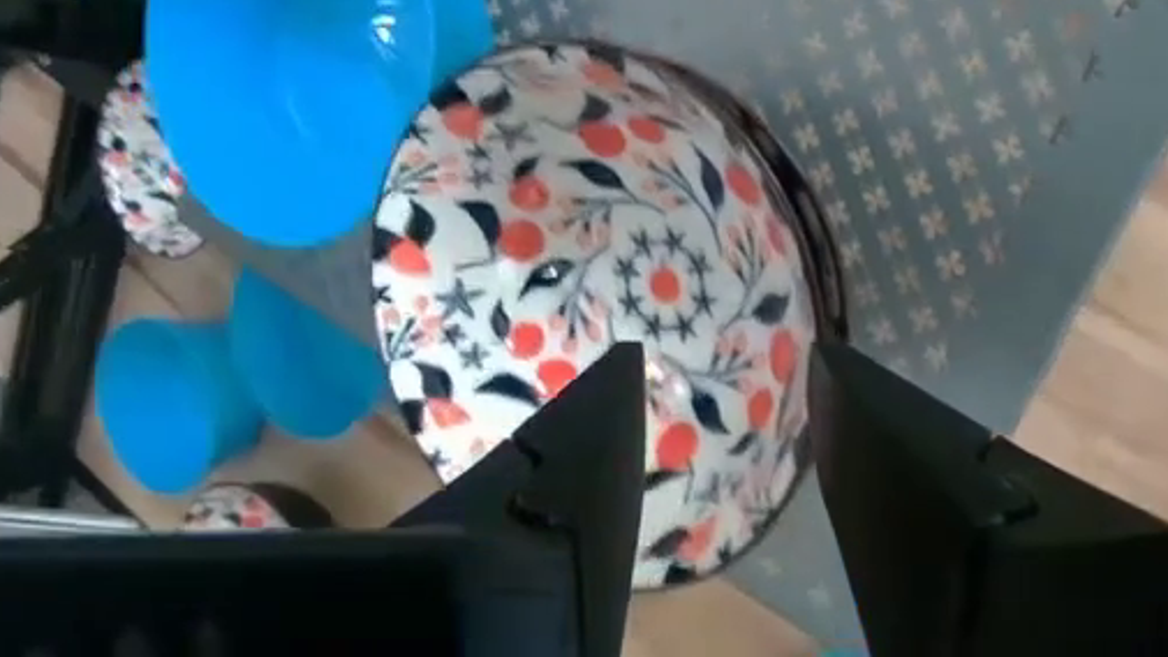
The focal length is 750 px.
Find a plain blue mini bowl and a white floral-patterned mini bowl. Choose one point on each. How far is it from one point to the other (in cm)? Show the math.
Plain blue mini bowl: pixel (313, 375), depth ≈ 47.5 cm
White floral-patterned mini bowl: pixel (137, 170), depth ≈ 49.0 cm
Gap across the image ≈ 18.2 cm
Depth gap = 49.0 − 47.5 = 1.5 cm
Total distance = √(gap across the image² + depth gap²) = √(18.2² + 1.5²) = 18.3 cm
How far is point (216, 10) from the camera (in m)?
0.252
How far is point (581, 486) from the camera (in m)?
0.064
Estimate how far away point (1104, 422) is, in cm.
30.1
